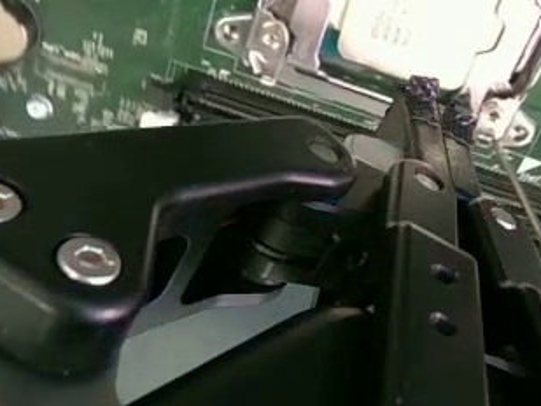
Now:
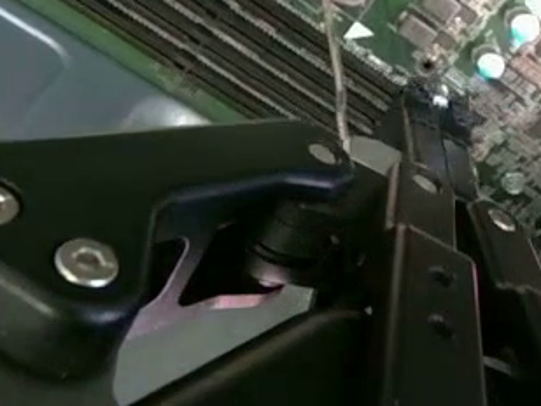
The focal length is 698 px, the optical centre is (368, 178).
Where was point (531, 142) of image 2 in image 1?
out of view
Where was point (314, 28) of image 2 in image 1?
[488, 171]
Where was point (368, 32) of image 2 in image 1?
[538, 162]
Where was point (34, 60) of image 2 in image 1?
hidden
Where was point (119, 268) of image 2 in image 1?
on the gripper
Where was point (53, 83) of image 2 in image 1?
hidden
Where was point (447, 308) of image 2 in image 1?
on the gripper
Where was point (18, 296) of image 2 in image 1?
on the gripper
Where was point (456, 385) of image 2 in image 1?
on the gripper
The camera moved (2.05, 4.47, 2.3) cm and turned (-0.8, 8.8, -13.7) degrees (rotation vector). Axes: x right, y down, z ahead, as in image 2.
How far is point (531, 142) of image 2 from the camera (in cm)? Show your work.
In image 1: out of view, so can't triangulate
Depth by eye ~ 22.7 cm
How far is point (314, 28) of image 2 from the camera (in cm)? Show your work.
In image 1: (488, 171)
Lens distortion: small
Corrected for the turn = (488, 171) rotated by (0.8, -8.8, 13.7) degrees = (380, 177)
Disparity in y = 177 - 28 = 149 px
Pixels from centre = 177 - 178 = -1 px
Depth = (focal length * move down - pixels from centre * move ahead) / disparity = (698 * 4.47 - (-1) * 2.3) / 149 = (3120.06 - (-2.3)) / 149 = 3122.36 / 149 = 21.0 cm
